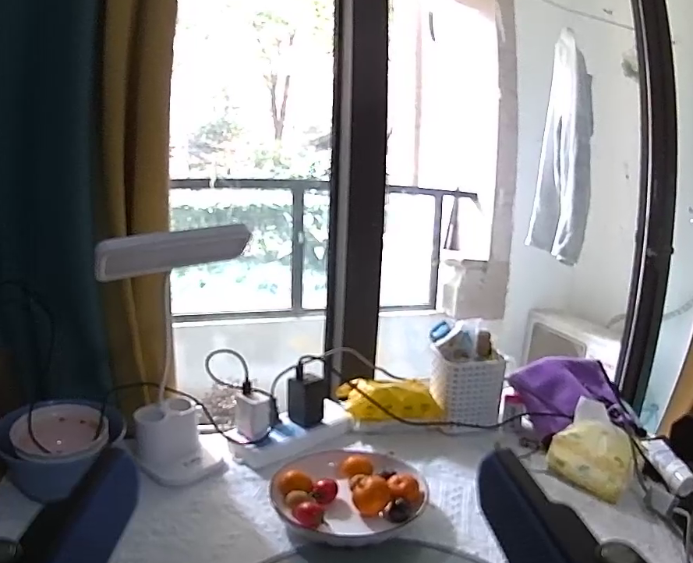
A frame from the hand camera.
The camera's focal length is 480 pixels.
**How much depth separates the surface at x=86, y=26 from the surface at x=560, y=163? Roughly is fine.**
1208 mm

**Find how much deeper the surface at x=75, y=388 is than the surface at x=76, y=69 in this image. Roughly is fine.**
126 mm

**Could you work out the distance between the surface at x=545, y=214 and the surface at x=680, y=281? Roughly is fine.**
637 mm

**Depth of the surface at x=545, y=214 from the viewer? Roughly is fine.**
1850 mm

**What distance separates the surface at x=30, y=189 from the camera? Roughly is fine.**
495 mm

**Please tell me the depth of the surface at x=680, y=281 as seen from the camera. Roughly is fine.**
1567 mm

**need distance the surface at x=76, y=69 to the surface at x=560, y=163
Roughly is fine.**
1635 mm

